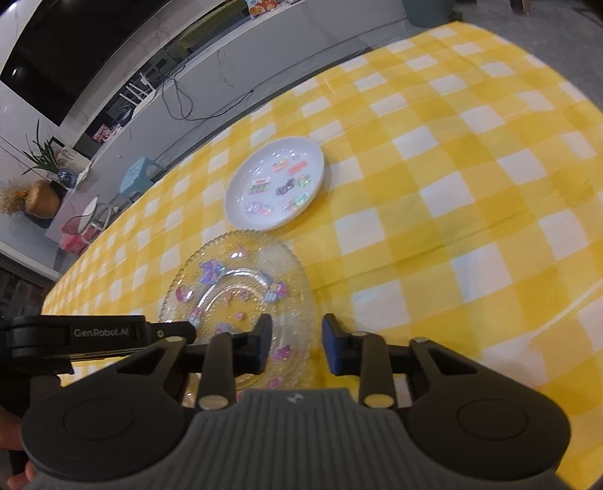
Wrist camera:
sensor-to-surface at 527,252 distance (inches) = 4.7
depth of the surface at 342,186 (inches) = 8.1
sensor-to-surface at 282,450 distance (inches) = 1.7
